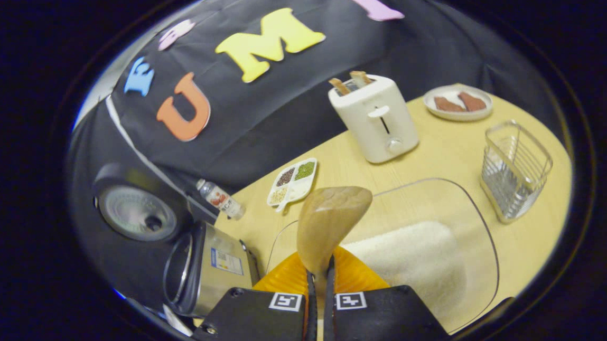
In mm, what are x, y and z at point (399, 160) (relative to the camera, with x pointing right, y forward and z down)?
(195, 309, -27)

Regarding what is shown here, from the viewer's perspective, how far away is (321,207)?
7.8 centimetres

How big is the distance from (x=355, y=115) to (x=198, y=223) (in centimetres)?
35.8

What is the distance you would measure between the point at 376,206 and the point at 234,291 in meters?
0.261

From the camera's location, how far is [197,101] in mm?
581

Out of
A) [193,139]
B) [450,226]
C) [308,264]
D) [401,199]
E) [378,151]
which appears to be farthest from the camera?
[193,139]

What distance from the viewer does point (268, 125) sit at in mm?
647

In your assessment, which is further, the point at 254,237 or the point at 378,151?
the point at 254,237

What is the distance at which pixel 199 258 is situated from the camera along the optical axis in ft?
0.592

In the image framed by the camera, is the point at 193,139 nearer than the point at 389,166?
No

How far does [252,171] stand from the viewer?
0.771 metres

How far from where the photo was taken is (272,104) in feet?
1.963

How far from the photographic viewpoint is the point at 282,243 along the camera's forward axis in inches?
13.25

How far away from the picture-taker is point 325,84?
53.9 centimetres

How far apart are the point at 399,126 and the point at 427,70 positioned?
52.8cm

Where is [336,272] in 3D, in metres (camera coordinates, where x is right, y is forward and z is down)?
(0.020, 0.090, 0.075)

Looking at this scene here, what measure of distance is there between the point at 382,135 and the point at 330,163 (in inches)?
8.08

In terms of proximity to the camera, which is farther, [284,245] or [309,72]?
[309,72]

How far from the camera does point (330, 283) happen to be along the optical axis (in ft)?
0.250

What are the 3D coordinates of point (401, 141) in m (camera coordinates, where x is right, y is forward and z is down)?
(0.180, 0.272, -0.065)

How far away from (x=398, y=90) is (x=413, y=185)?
19.3cm

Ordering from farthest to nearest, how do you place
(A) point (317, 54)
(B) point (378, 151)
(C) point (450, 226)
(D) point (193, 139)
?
(D) point (193, 139) > (A) point (317, 54) > (B) point (378, 151) > (C) point (450, 226)

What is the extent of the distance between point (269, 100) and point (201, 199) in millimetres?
687
